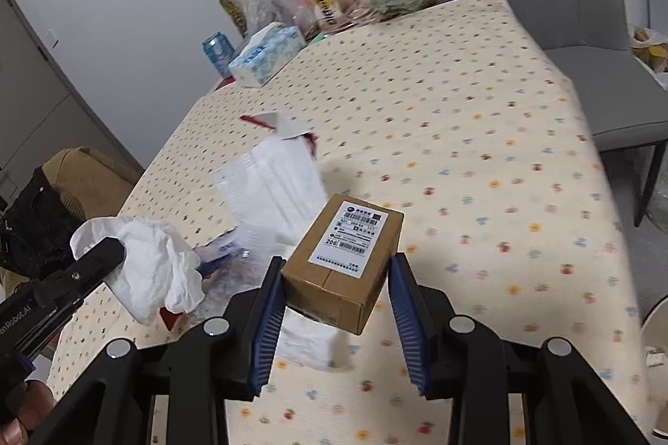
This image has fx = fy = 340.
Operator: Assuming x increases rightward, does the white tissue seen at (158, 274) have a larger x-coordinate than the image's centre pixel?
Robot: No
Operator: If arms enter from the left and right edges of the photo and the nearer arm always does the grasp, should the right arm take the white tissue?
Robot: No
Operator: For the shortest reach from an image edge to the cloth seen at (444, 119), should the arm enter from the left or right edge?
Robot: Right
